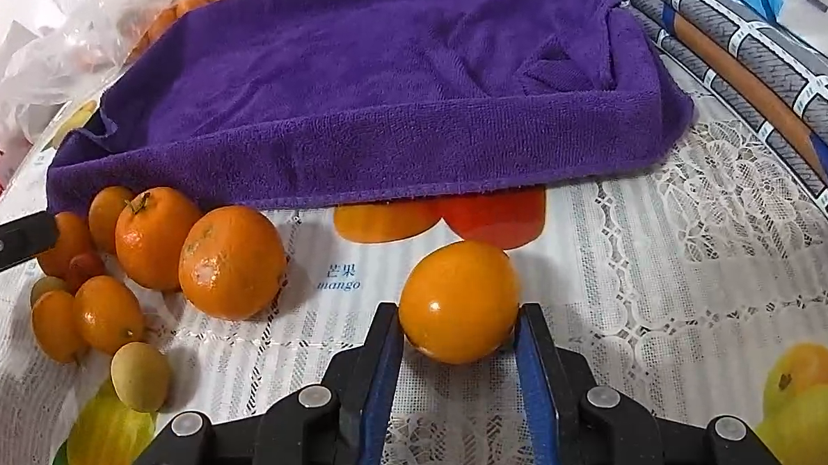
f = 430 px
Operator: If the screen darkens row by row starting at the top, which of the pale round fruit at [139, 370] or the smooth orange fruit at [460, 300] goes dark first?
Robot: the smooth orange fruit
Operator: After a 90-degree counterclockwise rotation of the image, is the pale round fruit at [139, 370] positioned above or below the smooth orange fruit at [460, 300]?
Robot: below
Operator: Compared with the spot now at the image centre, does the pale round fruit at [139, 370] slip out of the picture later or earlier when the camera turns right?
Robot: earlier
